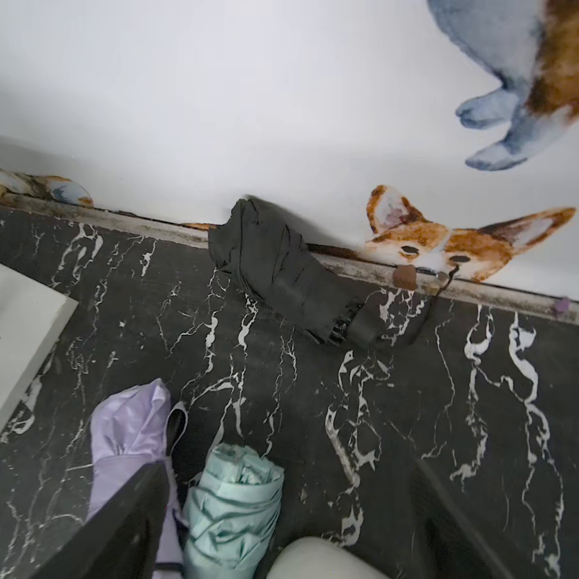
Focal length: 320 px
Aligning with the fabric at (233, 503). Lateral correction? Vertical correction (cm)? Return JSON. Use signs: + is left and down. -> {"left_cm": 4.1, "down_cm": 14.4}
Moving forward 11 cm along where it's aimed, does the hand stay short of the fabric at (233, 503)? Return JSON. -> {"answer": false}
